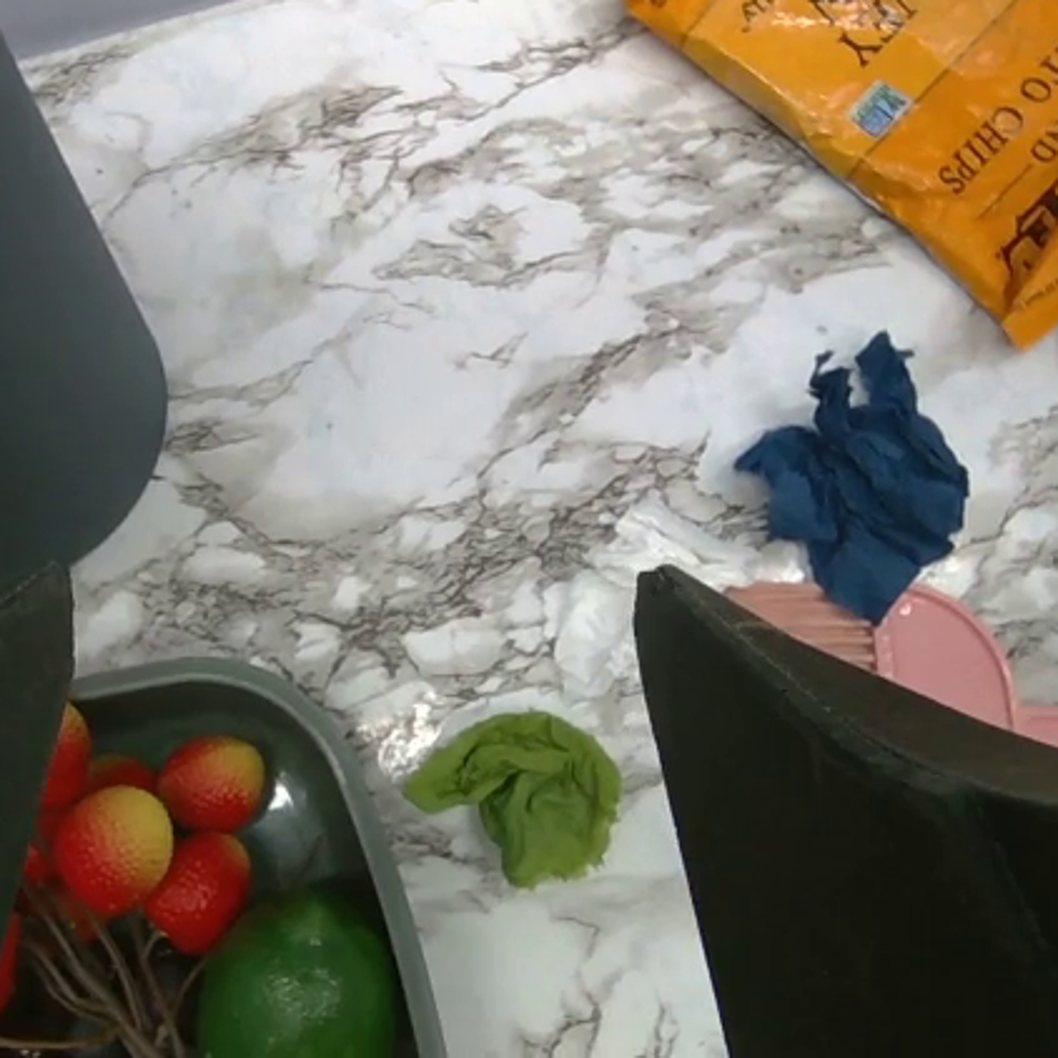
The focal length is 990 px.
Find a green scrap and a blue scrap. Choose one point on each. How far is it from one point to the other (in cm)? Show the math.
Green scrap: at (542, 780), depth ≈ 36.8 cm
Blue scrap: at (866, 482), depth ≈ 39.2 cm
Gap in the image plane ≈ 17.4 cm
Depth gap = 39.2 - 36.8 = 2.4 cm
Straight-line distance = √(gap in the image plane² + depth gap²) = √(17.4² + 2.4²) = 17.6 cm
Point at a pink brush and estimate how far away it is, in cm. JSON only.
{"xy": [931, 645], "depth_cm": 38.4}
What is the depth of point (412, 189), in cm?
46.1
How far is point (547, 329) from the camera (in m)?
0.44
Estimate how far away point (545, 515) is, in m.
0.41
